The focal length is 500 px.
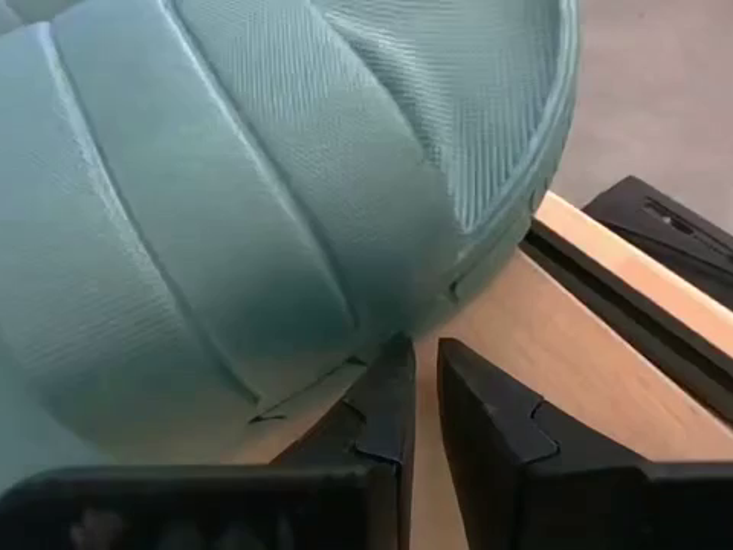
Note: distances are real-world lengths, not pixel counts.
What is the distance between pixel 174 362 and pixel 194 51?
57 mm

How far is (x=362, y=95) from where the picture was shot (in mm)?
91

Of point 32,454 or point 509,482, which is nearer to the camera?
point 509,482

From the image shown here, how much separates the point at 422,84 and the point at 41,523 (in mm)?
90

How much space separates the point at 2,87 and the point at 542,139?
0.104 metres

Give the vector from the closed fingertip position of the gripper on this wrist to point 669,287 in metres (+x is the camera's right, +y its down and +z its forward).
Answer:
(0.128, -0.012, 0.120)

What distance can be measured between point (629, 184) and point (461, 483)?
641 mm

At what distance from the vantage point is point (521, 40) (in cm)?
10.1

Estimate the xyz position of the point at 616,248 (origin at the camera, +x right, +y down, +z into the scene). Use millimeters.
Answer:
(126, -14, 245)

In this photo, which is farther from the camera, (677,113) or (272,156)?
(677,113)

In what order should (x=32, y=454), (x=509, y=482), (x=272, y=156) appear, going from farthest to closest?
(x=32, y=454), (x=272, y=156), (x=509, y=482)

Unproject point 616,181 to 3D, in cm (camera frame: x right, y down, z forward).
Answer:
(56.6, -21.3, 109.8)

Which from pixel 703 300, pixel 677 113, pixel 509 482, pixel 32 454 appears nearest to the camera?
pixel 509 482

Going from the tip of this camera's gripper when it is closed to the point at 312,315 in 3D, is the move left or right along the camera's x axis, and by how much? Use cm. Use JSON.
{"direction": "left", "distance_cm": 2.6}

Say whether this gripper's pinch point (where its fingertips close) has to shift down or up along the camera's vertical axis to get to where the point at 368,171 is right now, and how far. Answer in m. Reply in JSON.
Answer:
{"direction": "up", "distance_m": 0.037}

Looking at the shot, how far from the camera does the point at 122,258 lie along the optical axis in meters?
0.089

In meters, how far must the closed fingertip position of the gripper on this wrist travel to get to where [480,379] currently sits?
0.025

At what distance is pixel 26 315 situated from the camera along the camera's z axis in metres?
0.088

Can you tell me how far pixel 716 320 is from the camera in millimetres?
216

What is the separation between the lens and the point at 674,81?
111.9cm

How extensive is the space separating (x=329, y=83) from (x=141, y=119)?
3.5 cm

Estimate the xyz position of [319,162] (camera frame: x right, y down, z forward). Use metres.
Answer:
(-0.008, -0.020, 0.091)

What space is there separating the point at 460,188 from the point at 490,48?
0.031 meters

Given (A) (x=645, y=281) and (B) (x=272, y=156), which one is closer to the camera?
(B) (x=272, y=156)

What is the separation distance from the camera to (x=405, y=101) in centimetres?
9.7

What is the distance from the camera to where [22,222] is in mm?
89

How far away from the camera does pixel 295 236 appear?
9.0 cm
